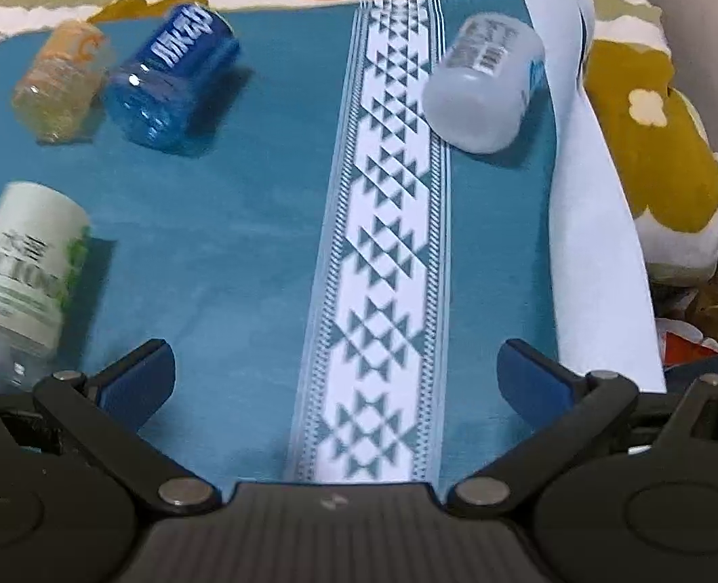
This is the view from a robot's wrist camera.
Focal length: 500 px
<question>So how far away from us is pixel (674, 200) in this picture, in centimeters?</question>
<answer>43.7</answer>
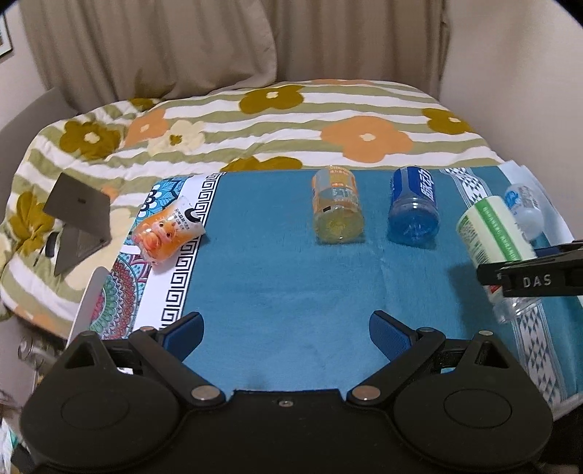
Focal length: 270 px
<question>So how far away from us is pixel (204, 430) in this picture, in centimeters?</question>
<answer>4.8</answer>
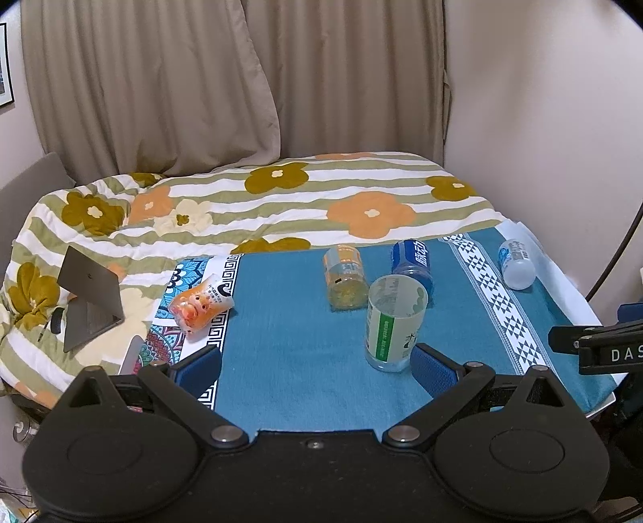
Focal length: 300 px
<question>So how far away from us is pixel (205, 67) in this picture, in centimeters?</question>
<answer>105.5</answer>
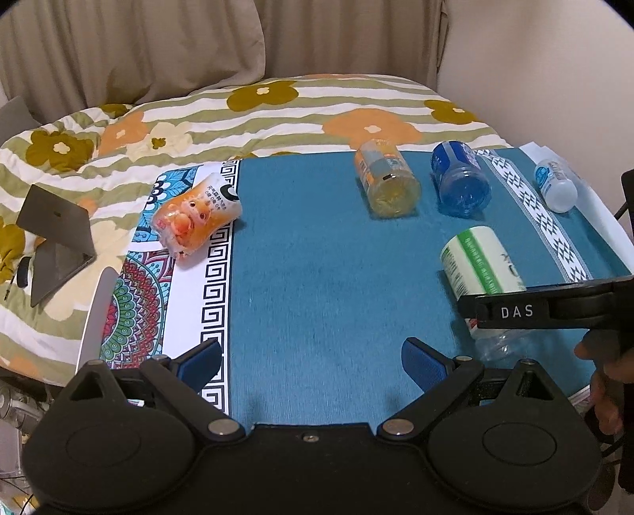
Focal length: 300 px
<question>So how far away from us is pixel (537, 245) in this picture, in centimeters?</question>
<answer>30.0</answer>
